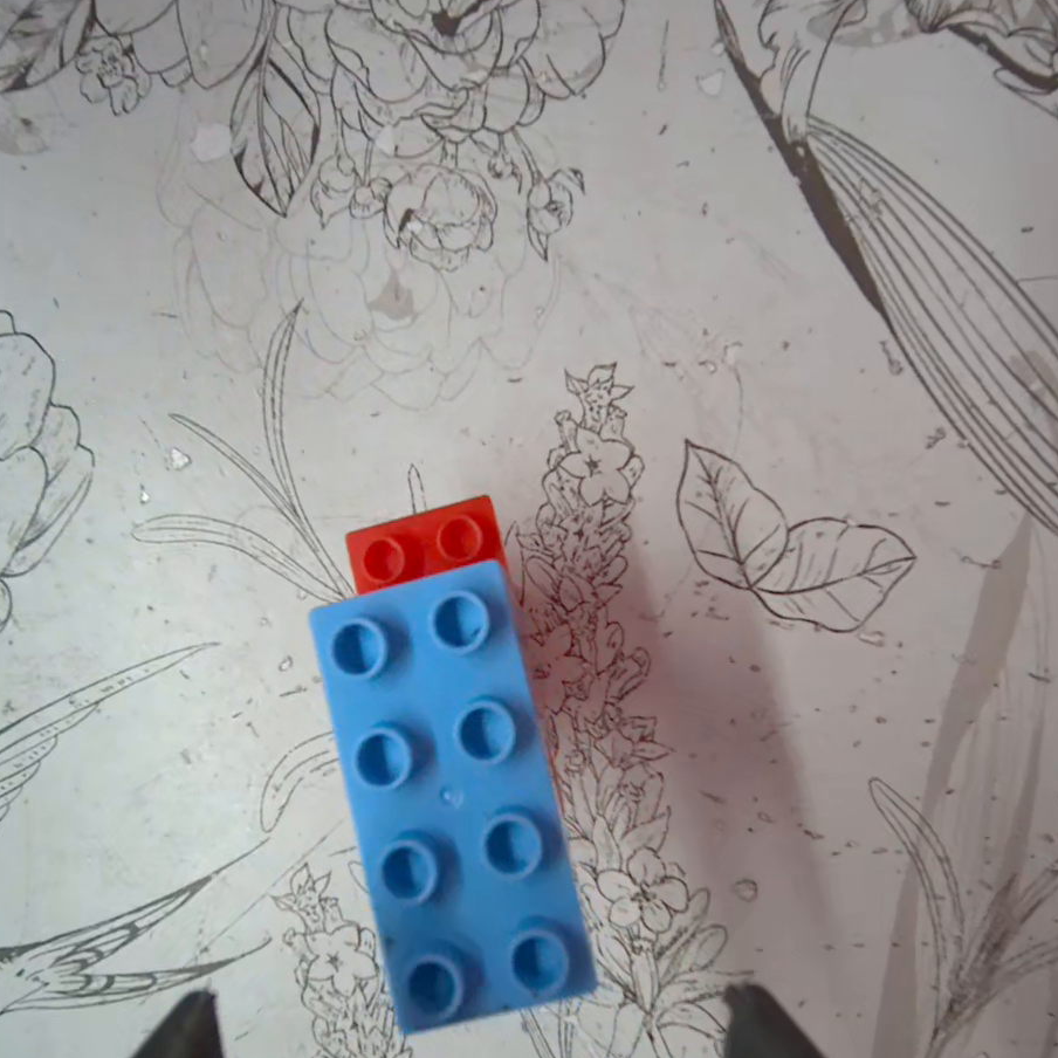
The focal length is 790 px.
Quick check: the top blue brick at 448,781 wider than 2 centimetres?
Yes.
Can you tell how far the top blue brick at 448,781 is from the camera? Measure in centimeters. Number only.
12.2
